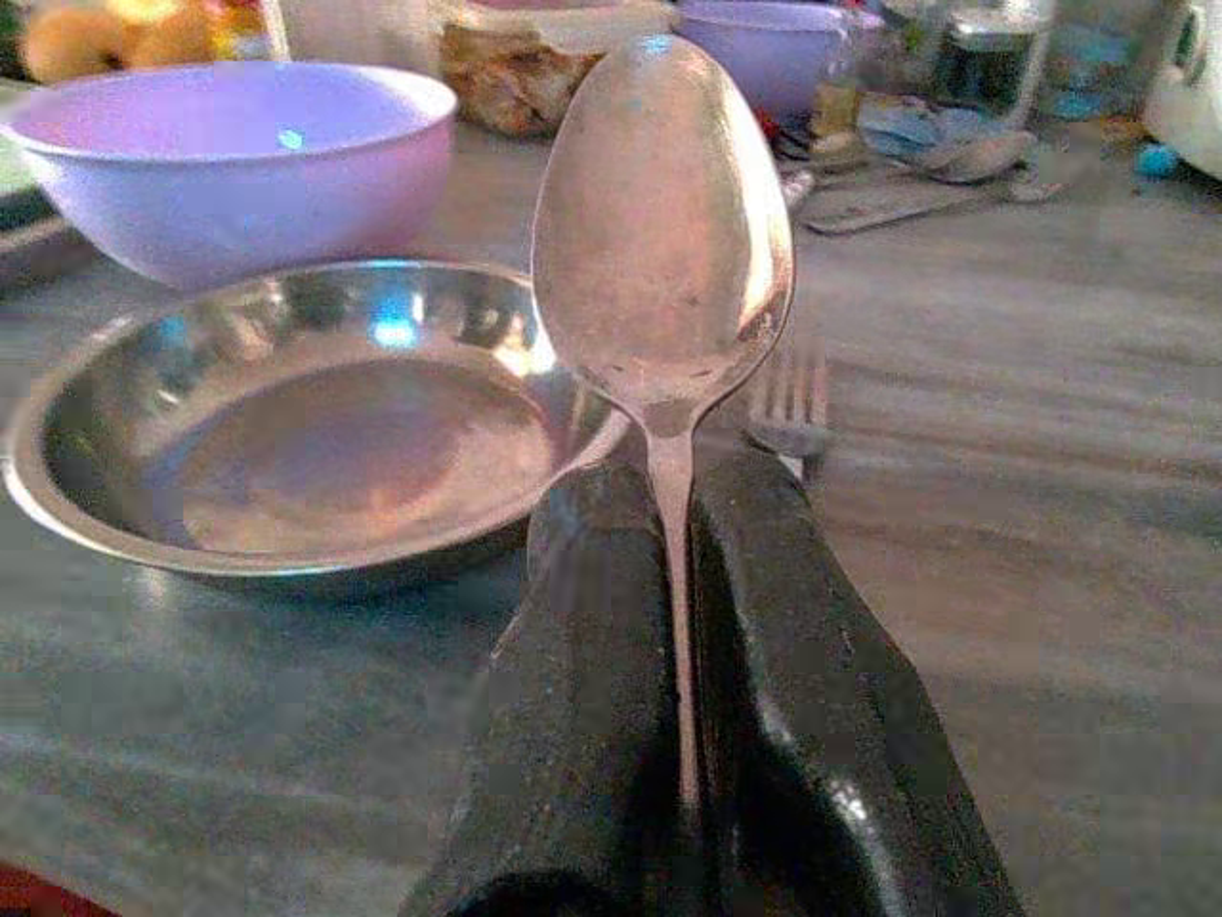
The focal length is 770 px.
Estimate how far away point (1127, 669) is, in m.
0.148
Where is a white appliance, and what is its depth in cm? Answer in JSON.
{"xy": [1186, 94], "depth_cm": 39.9}
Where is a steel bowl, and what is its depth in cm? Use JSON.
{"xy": [337, 428], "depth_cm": 20.8}
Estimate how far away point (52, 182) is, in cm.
22.9
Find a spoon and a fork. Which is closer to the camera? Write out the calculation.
Spoon: pixel (663, 249), depth ≈ 13.2 cm
Fork: pixel (787, 400), depth ≈ 21.8 cm
Comparison: 13.2 < 21.8
Answer: spoon
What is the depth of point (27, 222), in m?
0.298
